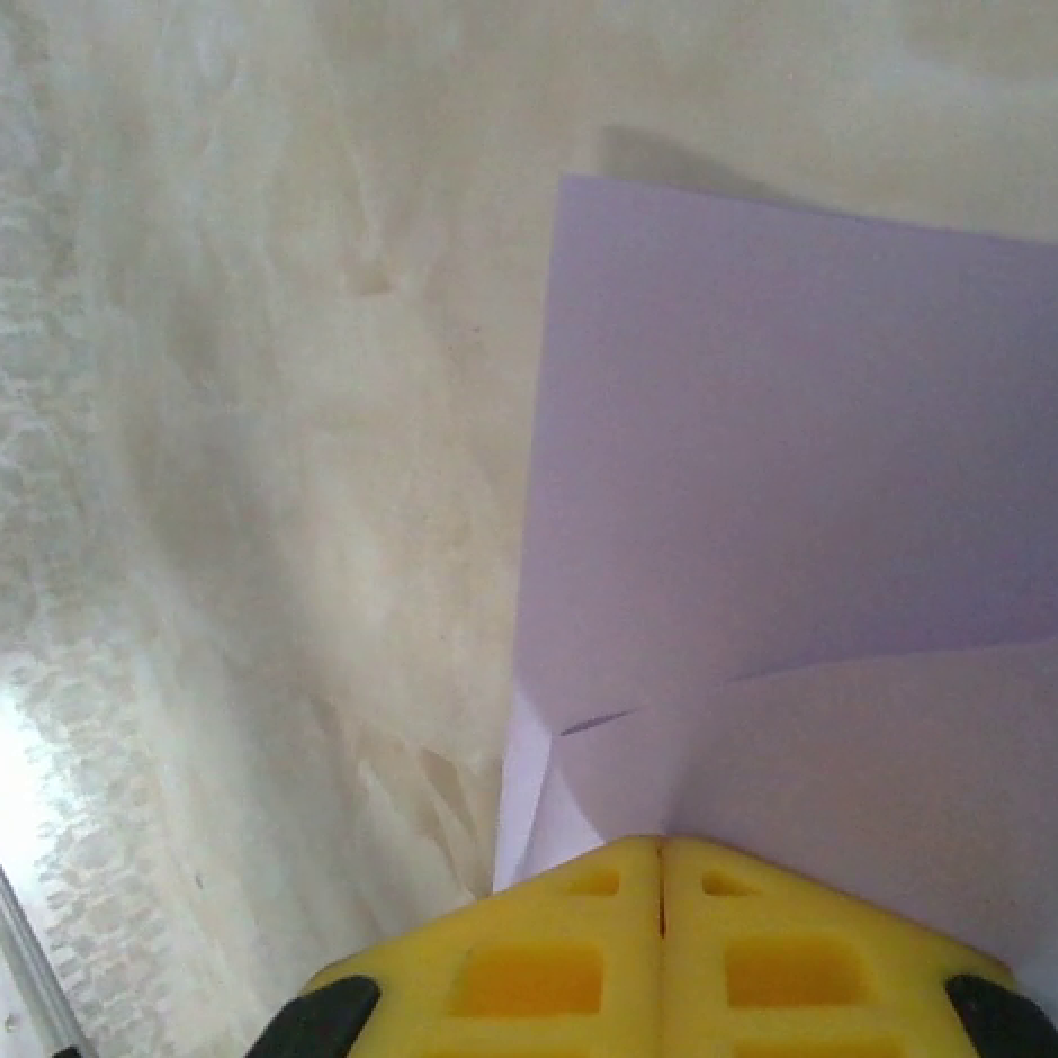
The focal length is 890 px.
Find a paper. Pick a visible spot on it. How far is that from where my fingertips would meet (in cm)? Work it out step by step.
Where the fingertips would meet: pixel (663, 884), depth ≈ 9.3 cm
Paper: pixel (834, 437), depth ≈ 7.0 cm
Forward = object depth − fingertip depth = 7.0 − 9.3 = -2.3 cm
Right of the fingertips ≈ 1.3 cm
Down from the fingertips ≈ -4.4 cm
Distance = √(forward² + right² + down²) = √((-2.3)² + 1.3² + (-4.4)²) = 5.1 cm
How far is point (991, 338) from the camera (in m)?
0.06
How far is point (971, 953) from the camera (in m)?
0.07
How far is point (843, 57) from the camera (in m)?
0.07
